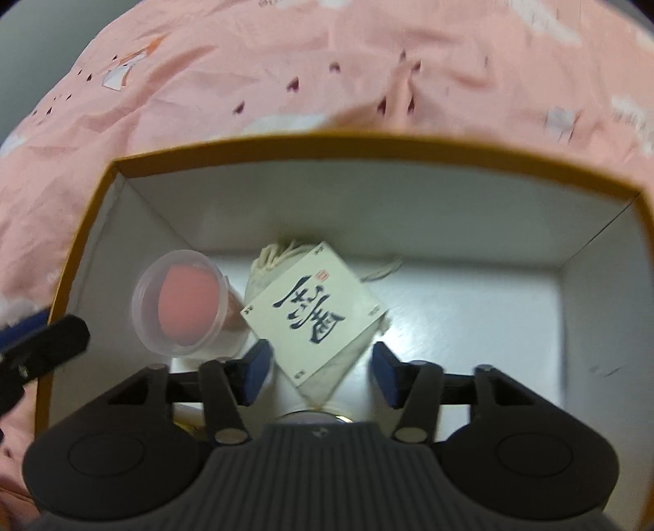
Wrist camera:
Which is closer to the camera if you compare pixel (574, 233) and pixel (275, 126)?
pixel (574, 233)
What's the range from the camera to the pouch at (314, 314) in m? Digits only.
0.17
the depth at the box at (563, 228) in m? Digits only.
0.14
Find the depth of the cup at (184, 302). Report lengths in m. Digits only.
0.17
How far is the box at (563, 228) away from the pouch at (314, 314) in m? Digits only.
0.16
